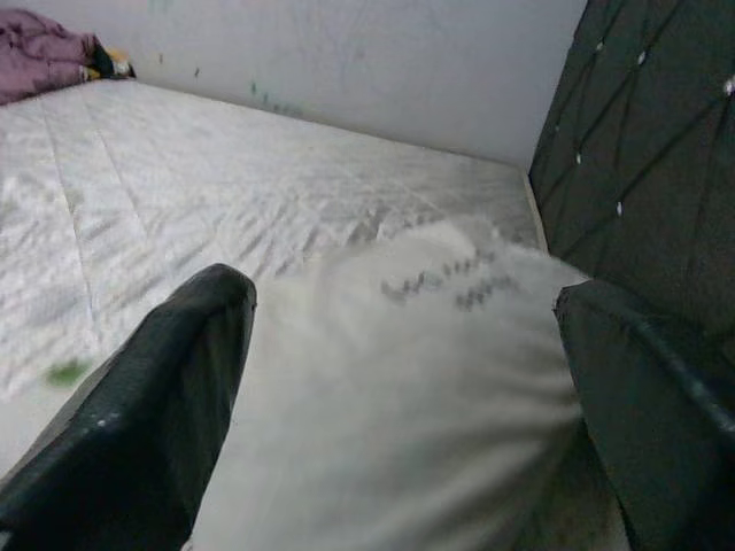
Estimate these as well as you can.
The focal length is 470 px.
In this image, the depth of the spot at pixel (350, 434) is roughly 287 millimeters.
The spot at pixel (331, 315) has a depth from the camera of 379 millimeters.
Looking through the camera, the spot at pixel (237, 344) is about 90 millimeters away.
